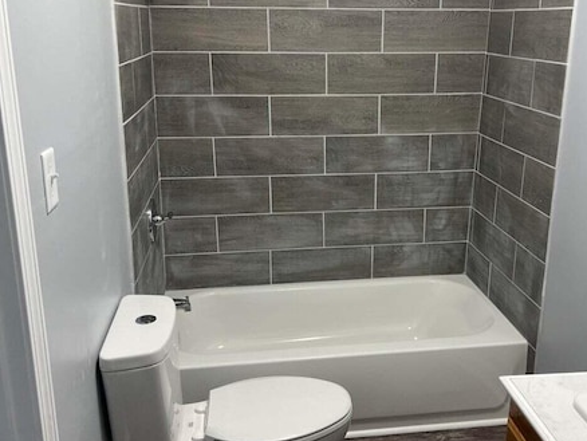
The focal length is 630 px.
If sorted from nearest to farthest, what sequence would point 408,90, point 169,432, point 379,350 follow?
point 169,432 < point 379,350 < point 408,90

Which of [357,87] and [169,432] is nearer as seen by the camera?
[169,432]

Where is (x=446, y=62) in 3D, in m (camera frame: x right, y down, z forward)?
(0.72, -0.75, 2.90)

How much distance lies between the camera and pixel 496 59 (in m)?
2.78

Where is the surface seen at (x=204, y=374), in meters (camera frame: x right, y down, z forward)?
(-0.34, 0.59, 2.41)

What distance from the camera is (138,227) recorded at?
232cm

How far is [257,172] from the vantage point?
117 inches

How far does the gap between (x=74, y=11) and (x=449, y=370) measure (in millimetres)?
1882

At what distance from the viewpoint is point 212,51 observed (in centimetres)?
278

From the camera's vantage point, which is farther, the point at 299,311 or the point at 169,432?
the point at 299,311

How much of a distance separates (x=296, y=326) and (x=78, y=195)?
1792mm

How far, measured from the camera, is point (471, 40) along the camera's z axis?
2.88m

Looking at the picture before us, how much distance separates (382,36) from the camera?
9.28ft

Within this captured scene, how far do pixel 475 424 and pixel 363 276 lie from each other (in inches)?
36.7

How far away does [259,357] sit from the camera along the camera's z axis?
8.05ft

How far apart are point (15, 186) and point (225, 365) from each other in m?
1.49

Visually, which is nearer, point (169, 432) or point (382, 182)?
point (169, 432)

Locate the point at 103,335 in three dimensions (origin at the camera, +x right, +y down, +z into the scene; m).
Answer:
(-0.51, 0.31, 1.74)

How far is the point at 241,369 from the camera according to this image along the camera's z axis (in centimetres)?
241

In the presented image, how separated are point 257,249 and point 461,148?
112cm

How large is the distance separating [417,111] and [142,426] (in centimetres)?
191

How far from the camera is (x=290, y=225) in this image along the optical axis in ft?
10.1

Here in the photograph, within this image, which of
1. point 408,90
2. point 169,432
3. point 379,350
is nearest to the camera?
point 169,432
